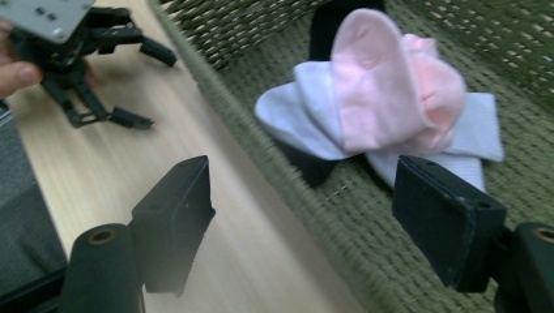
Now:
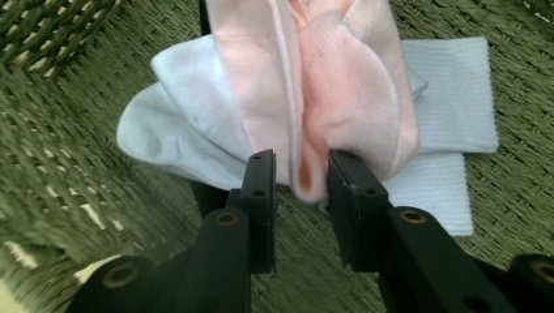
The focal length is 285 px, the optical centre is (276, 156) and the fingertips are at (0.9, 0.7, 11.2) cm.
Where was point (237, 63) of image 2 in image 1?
[343, 74]
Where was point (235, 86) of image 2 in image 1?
[339, 90]
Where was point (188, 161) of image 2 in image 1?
[295, 134]
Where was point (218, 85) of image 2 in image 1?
[327, 89]
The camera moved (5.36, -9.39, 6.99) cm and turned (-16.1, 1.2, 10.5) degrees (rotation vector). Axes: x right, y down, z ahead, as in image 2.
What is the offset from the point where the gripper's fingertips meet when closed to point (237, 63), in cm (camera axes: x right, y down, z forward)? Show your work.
Same point in image 1: (343, 74)
Lens distortion: small
Corrected for the turn = (343, 74) rotated by (16.1, -1.2, -10.5) degrees = (319, -35)
Disparity in y = -35 - 63 = -98 px
Pixels from centre = -35 - 156 = -191 px
Depth = (focal length × move down - pixels from centre × move ahead) / disparity = (285 × (-9.39) - (-191) × 6.99) / (-98) = (-2676.15 - (-1335.09)) / (-98) = -1341.06 / (-98) = 13.7 cm
Right of the camera = (x - centre x) × depth / focal length = (237 - 276) × 13.7 / 285 = -1.9 cm
Down from the camera = (y - centre y) × depth / focal length = (63 - 156) × 13.7 / 285 = -4.5 cm
From the fingertips = (right, down, depth) - fingertips = (-1.9, -4.5, 13.7) - (0.9, 0.7, 11.2) = (-2.8, -5.2, 2.5) cm
Between the fingers? no
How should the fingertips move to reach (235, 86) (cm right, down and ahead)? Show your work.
Same point in image 1: (339, 90)
Lens distortion: small
Corrected for the turn = (339, 90) rotated by (16.1, -1.2, -10.5) degrees = (317, -14)
Disparity in y = -14 - 86 = -100 px
Pixels from centre = -14 - 156 = -170 px
Depth = (focal length × move down - pixels from centre × move ahead) / disparity = (285 × (-9.39) - (-170) × 6.99) / (-100) = (-2676.15 - (-1188.3)) / (-100) = -1487.85 / (-100) = 14.9 cm
Right of the camera = (x - centre x) × depth / focal length = (235 - 276) × 14.9 / 285 = -2.1 cm
Down from the camera = (y - centre y) × depth / focal length = (86 - 156) × 14.9 / 285 = -3.7 cm
From the fingertips = (right, down, depth) - fingertips = (-2.1, -3.7, 14.9) - (0.9, 0.7, 11.2) = (-3.0, -4.4, 3.7) cm
Between the fingers? no
